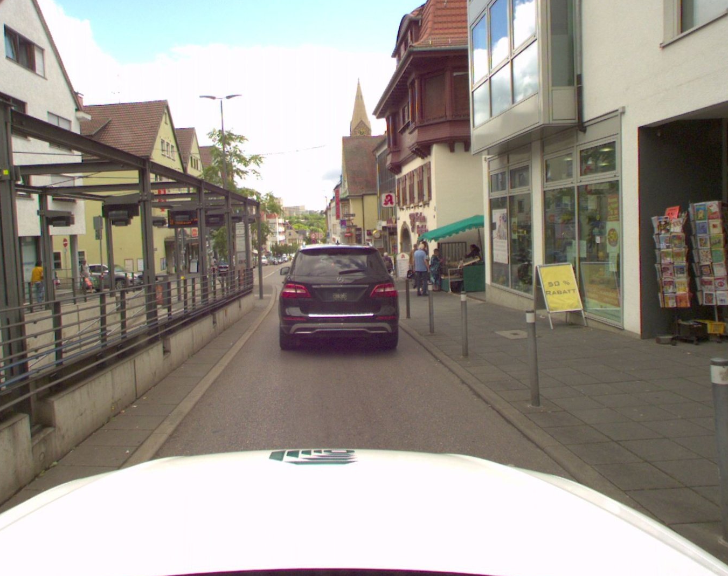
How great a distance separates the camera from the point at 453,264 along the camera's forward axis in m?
19.5

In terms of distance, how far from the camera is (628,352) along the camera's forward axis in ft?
24.4

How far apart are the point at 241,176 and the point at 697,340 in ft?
60.6

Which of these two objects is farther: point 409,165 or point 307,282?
point 409,165

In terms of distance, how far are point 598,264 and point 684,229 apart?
6.62 feet

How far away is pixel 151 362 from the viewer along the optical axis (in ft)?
19.2

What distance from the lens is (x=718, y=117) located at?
26.4 ft

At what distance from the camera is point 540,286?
33.1 ft

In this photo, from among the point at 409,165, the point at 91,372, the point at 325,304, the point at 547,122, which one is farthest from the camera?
the point at 409,165

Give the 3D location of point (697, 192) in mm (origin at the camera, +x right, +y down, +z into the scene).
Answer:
(4822, -1406, 8209)

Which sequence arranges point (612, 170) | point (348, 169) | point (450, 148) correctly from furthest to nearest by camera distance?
point (348, 169) > point (450, 148) > point (612, 170)

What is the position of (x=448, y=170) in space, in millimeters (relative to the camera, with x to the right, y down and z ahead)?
(3145, -4526, 20513)

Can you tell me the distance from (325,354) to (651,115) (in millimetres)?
5711

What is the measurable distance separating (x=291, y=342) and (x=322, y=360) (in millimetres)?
871

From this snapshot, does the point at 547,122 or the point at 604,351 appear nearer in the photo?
the point at 604,351

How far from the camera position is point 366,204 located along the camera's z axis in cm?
5596

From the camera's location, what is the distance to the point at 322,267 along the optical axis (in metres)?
8.39

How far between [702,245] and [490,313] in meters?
5.01

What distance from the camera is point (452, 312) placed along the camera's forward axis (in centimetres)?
1295

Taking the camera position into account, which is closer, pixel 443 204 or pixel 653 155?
pixel 653 155

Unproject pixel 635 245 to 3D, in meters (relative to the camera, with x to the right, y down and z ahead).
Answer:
(3.98, -0.65, 8.30)

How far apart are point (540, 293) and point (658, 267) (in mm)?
2575

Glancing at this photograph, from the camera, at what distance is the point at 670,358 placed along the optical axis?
274 inches
